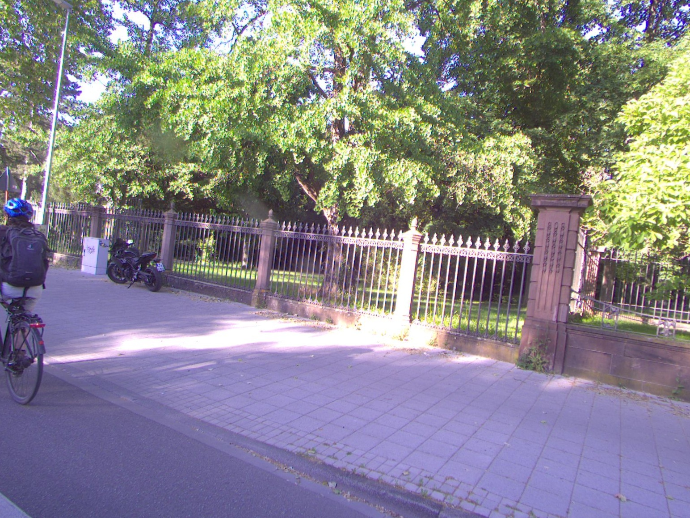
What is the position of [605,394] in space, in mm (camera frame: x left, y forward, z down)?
(-3571, 5875, 1787)

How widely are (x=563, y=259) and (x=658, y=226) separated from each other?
1.69 meters

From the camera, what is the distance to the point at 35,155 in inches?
3120

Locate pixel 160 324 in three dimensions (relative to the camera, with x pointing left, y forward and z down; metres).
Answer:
(3.24, 7.82, 1.11)

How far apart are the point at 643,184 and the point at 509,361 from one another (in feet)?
10.8

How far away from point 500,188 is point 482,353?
4494 mm

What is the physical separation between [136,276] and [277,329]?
493 cm

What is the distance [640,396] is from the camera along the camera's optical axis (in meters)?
5.90

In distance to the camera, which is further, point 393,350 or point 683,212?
point 393,350

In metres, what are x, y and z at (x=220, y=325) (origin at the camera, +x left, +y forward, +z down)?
(2.26, 8.12, 1.18)

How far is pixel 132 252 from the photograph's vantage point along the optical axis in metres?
11.3

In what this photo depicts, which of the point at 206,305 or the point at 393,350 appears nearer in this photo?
the point at 393,350

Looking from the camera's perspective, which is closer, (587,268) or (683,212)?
(683,212)

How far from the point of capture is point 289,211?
106 feet

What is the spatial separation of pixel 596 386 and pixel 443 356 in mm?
2278

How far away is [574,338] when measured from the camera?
6.75 m

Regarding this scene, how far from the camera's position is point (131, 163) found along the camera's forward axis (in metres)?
16.6

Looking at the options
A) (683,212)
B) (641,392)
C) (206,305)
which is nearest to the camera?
(683,212)

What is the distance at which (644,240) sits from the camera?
5231 millimetres

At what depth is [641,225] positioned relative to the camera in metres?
5.26

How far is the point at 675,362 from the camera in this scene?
6.04 m

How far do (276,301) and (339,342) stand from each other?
2863 millimetres

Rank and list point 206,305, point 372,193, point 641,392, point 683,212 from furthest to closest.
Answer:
1. point 206,305
2. point 372,193
3. point 641,392
4. point 683,212
